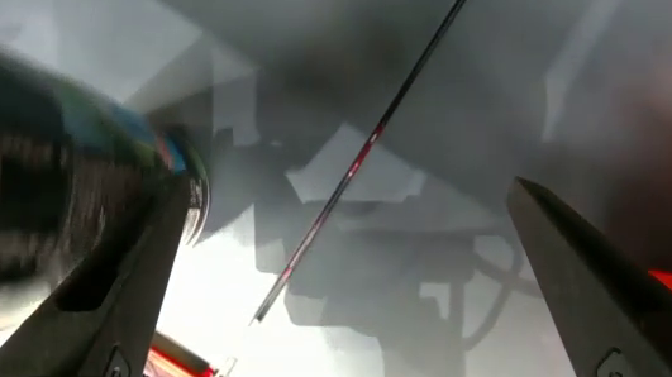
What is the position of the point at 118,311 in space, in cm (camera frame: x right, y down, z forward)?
(-4.1, 2.3, 7.5)

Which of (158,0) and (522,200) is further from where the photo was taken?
(158,0)

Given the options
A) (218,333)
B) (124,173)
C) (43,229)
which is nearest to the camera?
(43,229)

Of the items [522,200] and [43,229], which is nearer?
[43,229]

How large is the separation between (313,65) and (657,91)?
175 mm

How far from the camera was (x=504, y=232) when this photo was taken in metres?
0.204

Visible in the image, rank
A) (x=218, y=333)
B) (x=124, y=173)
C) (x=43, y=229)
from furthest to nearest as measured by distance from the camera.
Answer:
(x=218, y=333) → (x=124, y=173) → (x=43, y=229)

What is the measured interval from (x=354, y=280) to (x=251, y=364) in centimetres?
6.3

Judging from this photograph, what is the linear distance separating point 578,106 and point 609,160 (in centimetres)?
3.1

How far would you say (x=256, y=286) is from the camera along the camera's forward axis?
195 mm

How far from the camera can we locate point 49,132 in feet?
0.266

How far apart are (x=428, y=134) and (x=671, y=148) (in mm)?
123

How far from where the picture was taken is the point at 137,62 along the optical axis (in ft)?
0.656

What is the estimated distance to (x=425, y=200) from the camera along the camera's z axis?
0.203m

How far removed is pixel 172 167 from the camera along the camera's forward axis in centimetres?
15.2

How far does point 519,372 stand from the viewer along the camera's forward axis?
0.651 feet

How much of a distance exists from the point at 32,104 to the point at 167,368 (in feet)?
0.503

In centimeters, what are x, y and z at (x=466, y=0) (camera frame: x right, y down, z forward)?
(6.6, -9.4, 21.2)

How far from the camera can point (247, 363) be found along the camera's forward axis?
193 millimetres

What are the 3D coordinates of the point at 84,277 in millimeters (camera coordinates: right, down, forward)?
(-49, 17, 78)

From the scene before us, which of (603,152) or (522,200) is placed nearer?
(522,200)

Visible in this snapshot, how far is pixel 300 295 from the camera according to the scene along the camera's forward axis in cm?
19.6

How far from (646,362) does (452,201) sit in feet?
0.444
